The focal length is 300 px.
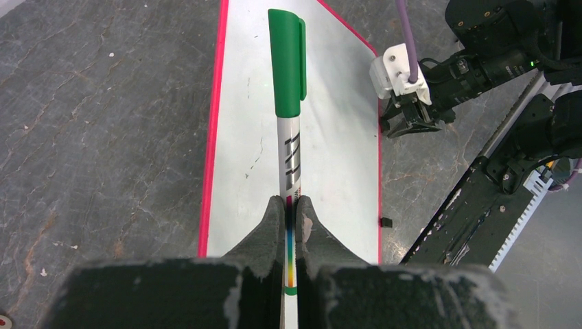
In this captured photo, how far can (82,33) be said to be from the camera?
0.45 m

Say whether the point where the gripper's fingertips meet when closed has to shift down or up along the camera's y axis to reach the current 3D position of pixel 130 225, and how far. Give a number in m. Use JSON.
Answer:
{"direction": "down", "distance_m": 0.066}

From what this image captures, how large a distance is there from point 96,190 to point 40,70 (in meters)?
0.20

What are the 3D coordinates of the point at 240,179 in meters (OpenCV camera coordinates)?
(-0.046, 0.012, 0.248)

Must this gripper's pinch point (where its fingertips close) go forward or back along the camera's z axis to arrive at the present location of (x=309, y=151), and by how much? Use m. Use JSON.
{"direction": "forward", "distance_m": 0.173}

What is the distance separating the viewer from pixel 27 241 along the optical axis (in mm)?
398

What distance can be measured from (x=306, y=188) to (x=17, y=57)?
1.551ft

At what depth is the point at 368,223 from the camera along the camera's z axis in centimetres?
42.5

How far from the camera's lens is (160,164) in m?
0.44

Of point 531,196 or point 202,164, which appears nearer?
point 202,164

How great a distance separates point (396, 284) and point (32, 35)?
611 mm

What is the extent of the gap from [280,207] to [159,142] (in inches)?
14.79

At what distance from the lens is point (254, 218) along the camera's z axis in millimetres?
254

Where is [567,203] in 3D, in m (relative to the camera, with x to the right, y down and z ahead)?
(0.482, 0.068, 0.521)

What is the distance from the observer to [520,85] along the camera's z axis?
0.55m

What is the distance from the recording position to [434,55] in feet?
1.75

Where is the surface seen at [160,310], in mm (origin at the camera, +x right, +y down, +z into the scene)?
(-14, 15, 31)

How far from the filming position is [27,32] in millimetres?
440

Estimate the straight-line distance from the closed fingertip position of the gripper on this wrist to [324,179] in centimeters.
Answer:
19.7

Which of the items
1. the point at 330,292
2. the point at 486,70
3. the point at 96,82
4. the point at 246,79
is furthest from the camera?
the point at 96,82

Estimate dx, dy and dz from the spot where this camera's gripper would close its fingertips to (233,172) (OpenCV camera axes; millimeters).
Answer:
(-49, -13, 94)

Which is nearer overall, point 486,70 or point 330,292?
point 330,292

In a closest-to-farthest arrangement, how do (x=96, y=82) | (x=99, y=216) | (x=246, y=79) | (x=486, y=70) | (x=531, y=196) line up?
(x=246, y=79)
(x=486, y=70)
(x=99, y=216)
(x=96, y=82)
(x=531, y=196)

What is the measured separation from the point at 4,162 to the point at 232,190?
1.286ft

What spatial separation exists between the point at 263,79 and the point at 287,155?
0.543ft

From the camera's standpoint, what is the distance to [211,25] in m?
0.48

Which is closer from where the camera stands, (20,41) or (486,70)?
(486,70)
